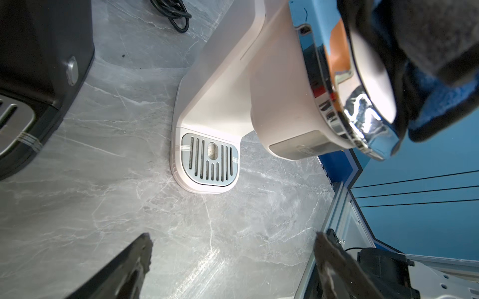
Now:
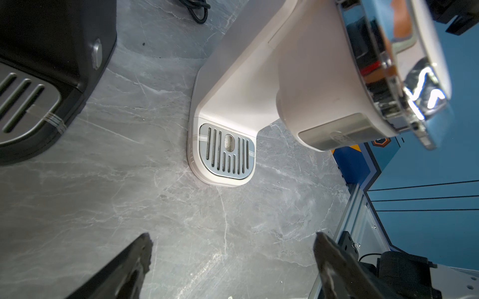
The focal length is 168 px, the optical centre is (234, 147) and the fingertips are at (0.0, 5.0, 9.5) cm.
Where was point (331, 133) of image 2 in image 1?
[296, 146]
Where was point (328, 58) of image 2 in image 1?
[290, 78]
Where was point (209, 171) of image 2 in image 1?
[192, 180]
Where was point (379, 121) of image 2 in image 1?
[334, 137]
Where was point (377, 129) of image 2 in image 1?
[335, 143]
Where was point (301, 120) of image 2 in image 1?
[270, 134]
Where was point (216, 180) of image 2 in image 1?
[200, 189]
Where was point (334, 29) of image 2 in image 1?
[294, 52]
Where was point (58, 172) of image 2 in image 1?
[34, 191]
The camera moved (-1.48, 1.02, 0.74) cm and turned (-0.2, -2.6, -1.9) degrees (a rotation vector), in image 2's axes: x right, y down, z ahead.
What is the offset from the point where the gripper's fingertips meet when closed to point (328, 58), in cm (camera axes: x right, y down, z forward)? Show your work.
In image 1: (290, 78)
Lens distortion: small
Corrected for the turn = (290, 78) rotated by (0.2, 2.6, 1.9) degrees = (301, 78)
Parallax in x = 301 - 328 = -27 px
Pixels from centre = 301 - 234 = 67 px
Depth = (focal length * move right - pixels from centre * move ahead) / parallax = (168 * (-1.48) - 67 * 0.74) / (-27) = (-248.64 - 49.58) / (-27) = -298.22 / (-27) = 11.0 cm
Right of the camera ≈ 6.2 cm
Down from the camera ≈ -5.5 cm
Offset = (right, down, depth) - fingertips = (6.2, -5.5, 11.0) - (0.0, 5.0, 9.5) = (6.2, -10.5, 1.5) cm
If I closed now, would that point be between the fingertips? no
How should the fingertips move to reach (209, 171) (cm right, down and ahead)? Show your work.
In image 1: (192, 180)
Lens distortion: small
Corrected for the turn = (192, 180) rotated by (0.2, 2.6, 1.9) degrees = (199, 178)
Parallax in x = 199 - 209 = -10 px
Pixels from centre = 199 - 234 = -35 px
Depth = (focal length * move right - pixels from centre * move ahead) / parallax = (168 * (-1.48) - (-35) * 0.74) / (-10) = (-248.64 - (-25.9)) / (-10) = -222.74 / (-10) = 22.3 cm
Right of the camera ≈ -3.3 cm
Down from the camera ≈ 3.0 cm
Offset = (right, down, depth) - fingertips = (-3.3, 3.0, 22.3) - (0.0, 5.0, 9.5) = (-3.3, -2.0, 12.8) cm
If I closed now, would that point be between the fingertips? no
